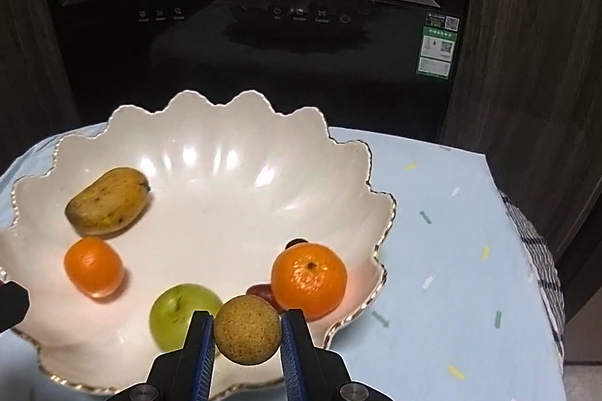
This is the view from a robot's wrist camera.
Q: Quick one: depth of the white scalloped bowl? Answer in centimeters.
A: 33.9 centimeters
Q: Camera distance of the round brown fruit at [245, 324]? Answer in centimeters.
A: 11.1 centimeters
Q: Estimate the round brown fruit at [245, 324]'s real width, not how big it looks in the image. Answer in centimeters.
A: 2.1 centimeters
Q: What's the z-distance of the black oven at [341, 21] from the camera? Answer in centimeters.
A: 40.6 centimeters
